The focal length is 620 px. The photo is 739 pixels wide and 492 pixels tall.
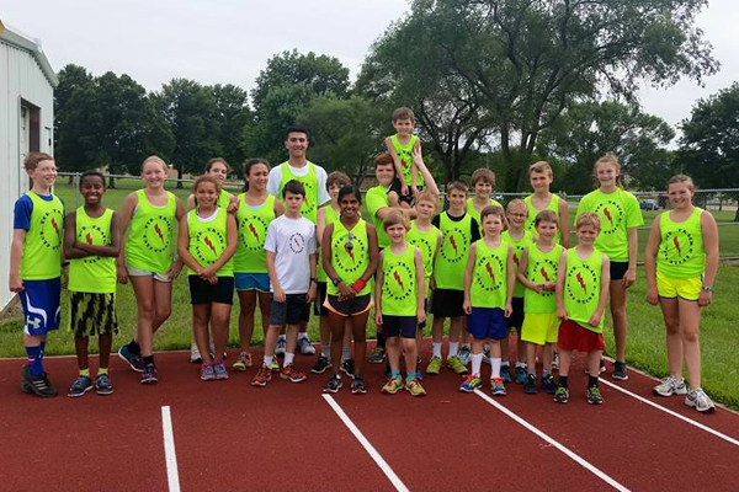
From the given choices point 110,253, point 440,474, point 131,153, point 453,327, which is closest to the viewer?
point 440,474

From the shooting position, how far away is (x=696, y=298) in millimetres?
5320

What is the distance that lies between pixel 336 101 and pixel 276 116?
39.6ft

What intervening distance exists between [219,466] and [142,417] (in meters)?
1.12

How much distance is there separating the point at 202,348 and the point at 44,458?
73.3 inches

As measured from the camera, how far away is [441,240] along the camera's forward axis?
230 inches

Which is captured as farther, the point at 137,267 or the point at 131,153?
the point at 131,153

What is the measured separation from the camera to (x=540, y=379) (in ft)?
19.7

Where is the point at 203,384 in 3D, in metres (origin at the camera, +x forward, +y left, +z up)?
(5.61, 1.49, -1.25)

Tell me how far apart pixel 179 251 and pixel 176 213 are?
16.1 inches

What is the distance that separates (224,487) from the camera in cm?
367

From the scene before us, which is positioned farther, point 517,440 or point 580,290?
point 580,290

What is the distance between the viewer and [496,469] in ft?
13.2

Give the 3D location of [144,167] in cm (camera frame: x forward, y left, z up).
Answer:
(568, 205, 71)

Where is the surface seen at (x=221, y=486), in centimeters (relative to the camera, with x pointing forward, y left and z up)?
(369, 88, -142)

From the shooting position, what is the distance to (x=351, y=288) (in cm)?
538

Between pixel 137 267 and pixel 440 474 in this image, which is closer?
pixel 440 474

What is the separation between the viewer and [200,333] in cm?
572

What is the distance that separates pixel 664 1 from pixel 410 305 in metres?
26.0

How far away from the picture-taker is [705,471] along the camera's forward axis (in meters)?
4.09

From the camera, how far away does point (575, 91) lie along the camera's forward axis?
2855 centimetres

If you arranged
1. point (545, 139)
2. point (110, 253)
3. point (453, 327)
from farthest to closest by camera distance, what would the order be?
point (545, 139) > point (453, 327) > point (110, 253)

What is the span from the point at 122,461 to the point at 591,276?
12.9ft
